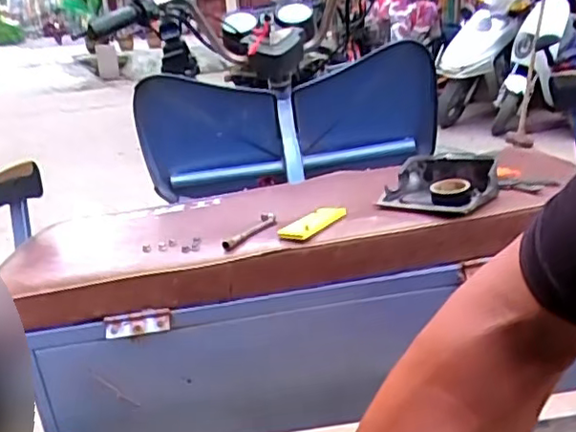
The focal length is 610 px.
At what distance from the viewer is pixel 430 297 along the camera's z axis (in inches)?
27.32

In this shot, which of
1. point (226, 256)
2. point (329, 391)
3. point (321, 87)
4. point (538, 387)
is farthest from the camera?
point (321, 87)

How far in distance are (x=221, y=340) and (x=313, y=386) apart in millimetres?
132

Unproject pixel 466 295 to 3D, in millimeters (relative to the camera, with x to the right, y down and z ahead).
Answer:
(103, 46, 354)

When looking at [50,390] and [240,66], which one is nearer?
[50,390]

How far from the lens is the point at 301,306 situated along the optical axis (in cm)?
68.7

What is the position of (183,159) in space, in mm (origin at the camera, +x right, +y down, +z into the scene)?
(-229, -125, 1335)

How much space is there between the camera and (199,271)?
2.194ft

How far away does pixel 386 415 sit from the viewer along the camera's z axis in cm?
33.8

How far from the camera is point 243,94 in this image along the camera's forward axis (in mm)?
1257

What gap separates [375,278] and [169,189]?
79.0 centimetres

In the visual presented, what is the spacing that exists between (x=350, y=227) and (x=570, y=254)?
0.39 meters

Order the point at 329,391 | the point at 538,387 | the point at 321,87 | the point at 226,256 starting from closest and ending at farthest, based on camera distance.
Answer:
the point at 538,387
the point at 226,256
the point at 329,391
the point at 321,87

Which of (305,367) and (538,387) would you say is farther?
(305,367)

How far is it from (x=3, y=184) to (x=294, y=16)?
2.700ft

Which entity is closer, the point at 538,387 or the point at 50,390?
the point at 538,387

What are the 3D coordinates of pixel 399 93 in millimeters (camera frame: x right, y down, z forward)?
(231, -254, 1265)

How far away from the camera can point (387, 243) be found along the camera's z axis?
0.67 metres

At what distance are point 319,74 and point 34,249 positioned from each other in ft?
2.74

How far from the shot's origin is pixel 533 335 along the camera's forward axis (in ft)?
1.08

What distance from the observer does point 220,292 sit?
26.68 inches

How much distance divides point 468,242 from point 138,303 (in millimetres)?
374

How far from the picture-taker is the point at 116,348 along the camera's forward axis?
0.68 meters
